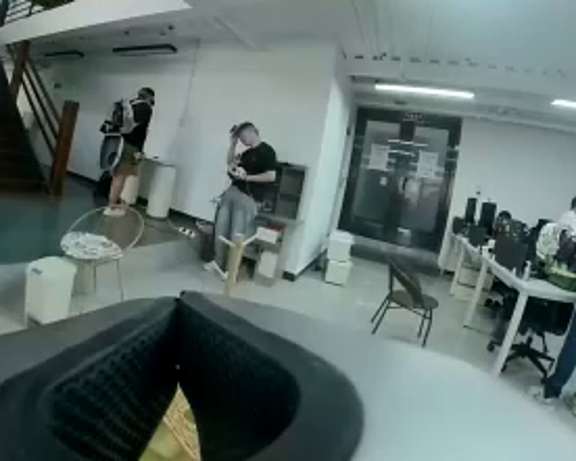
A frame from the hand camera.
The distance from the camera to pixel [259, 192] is three hundred forty-five centimetres.
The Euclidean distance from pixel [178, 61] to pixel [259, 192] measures two hundred thirty-eight centimetres.
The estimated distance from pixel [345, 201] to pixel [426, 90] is two hundred sixty-eight centimetres.
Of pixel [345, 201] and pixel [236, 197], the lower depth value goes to pixel [236, 197].
